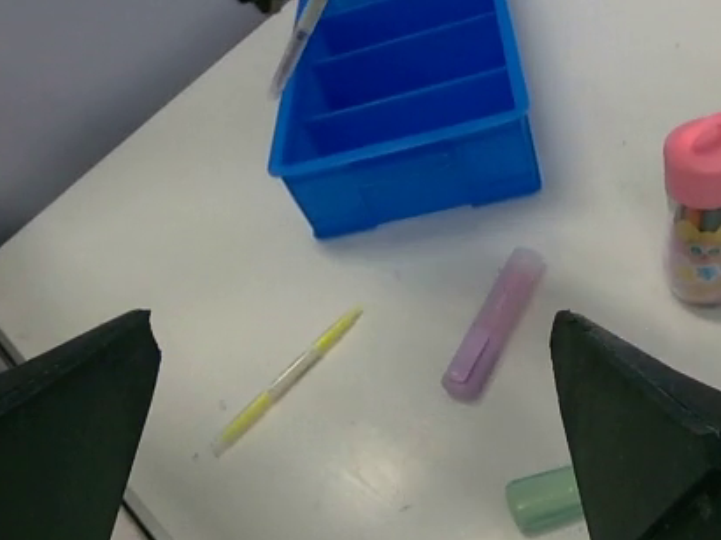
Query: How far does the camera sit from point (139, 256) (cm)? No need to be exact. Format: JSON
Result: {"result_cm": 65}
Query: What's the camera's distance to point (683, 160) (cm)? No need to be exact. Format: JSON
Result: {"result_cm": 34}
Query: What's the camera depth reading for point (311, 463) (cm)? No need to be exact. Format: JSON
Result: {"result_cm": 45}
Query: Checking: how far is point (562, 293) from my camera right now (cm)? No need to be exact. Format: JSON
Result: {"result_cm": 46}
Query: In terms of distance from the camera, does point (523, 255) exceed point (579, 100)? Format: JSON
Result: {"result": false}
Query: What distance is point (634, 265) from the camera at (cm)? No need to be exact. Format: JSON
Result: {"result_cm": 45}
